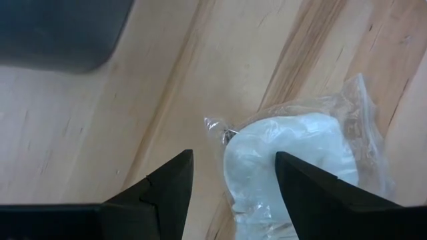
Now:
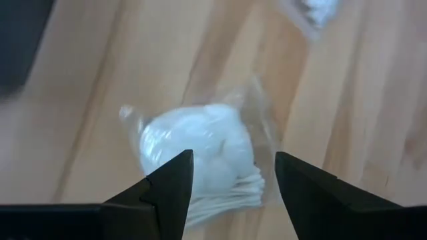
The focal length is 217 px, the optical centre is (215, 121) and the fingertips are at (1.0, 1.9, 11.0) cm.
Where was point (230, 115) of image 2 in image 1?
[332, 129]
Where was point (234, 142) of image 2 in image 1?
[336, 161]
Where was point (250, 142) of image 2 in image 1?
[354, 161]
